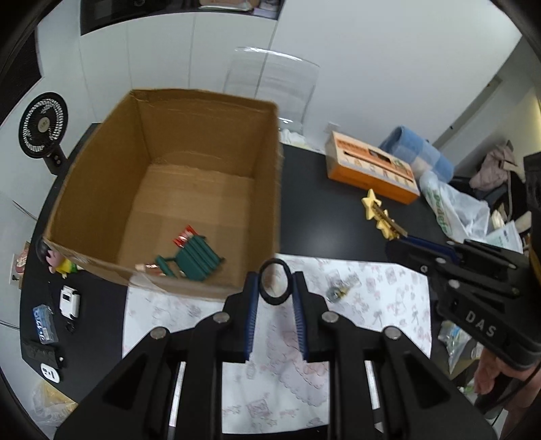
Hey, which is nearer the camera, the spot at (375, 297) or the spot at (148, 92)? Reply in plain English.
I'd say the spot at (148, 92).

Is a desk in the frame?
yes

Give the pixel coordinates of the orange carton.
(370, 173)

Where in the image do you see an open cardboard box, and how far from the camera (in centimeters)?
(210, 125), 35.1 cm

